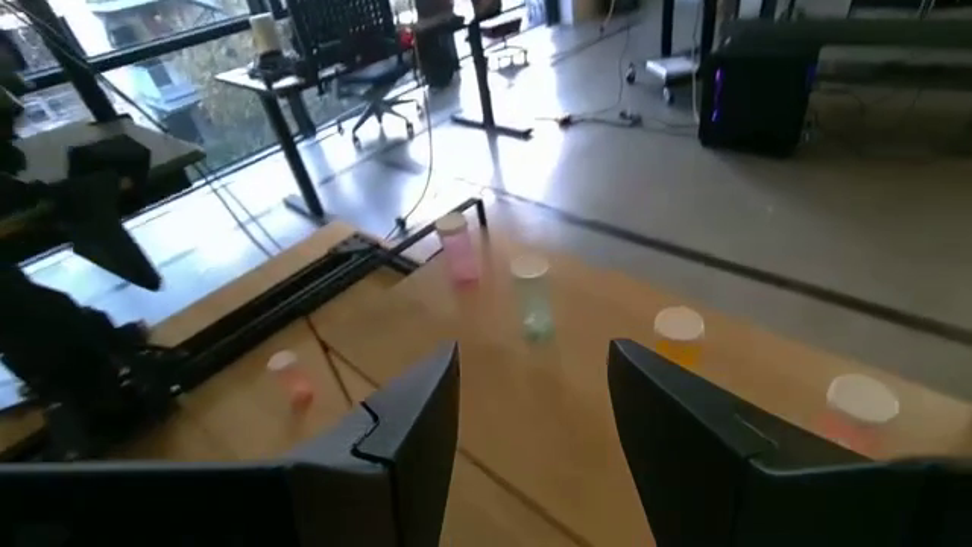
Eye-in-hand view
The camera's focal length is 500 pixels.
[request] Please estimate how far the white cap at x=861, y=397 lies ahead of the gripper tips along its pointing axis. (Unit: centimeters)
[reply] 9.4 cm
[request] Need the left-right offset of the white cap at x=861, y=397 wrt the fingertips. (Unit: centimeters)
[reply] right: 15.7 cm
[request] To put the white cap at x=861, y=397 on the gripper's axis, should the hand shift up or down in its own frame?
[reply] down
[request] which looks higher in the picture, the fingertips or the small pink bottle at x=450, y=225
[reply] the small pink bottle at x=450, y=225
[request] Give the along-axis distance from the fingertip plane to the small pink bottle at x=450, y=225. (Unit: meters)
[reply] 0.292 m
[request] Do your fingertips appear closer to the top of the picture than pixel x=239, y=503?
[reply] yes
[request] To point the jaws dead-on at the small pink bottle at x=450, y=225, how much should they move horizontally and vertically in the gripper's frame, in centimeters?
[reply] left: 4.8 cm, down: 4.8 cm
